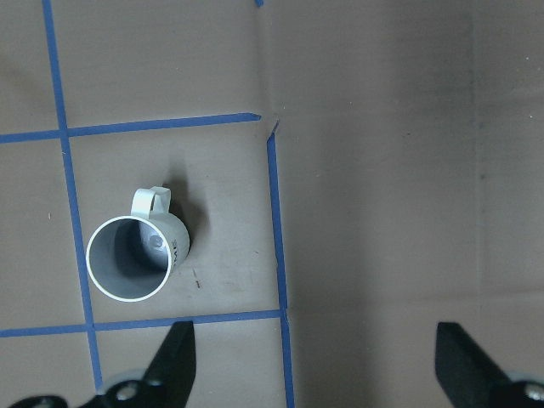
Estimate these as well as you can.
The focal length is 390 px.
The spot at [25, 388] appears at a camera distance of 19.3 inches.
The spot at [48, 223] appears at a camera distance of 18.5 inches.
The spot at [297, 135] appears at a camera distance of 18.1 inches.
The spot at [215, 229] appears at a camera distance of 18.6 inches.
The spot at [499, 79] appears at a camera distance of 17.8 inches.
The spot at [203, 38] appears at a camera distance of 17.7 inches.
